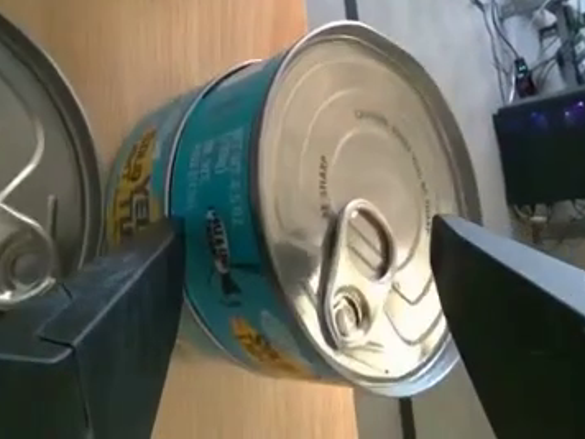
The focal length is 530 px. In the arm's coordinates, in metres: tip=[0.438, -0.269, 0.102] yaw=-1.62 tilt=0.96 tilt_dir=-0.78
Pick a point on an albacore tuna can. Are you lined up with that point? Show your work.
Albacore tuna can: at (322, 160)
Going straight down, the gripper lands at: (316, 237)
Error right in the picture ~ 0.000 m
Error up in the picture ~ 0.015 m
Picture right, in the arm's axes = (cos(yaw), sin(yaw)) = (cos(-1.62), sin(-1.62)) = (-0.049, -0.999)
Picture up, in the arm's axes = (-sin(yaw), cos(yaw)) = (0.999, -0.049)
Move = error right * picture right + error up * picture up = 0.000 * (-0.049, -0.999) + 0.015 * (0.999, -0.049) = (0.015, -0.001) m
Target = tip + move = (0.438, -0.269) + (0.015, -0.001) = (0.453, -0.270) m
Distance to move = sqrt(0.015**2 + (-0.001)**2) = 0.015 m
Lined up (within 0.02 m)? 0.015 < 0.02, so yes
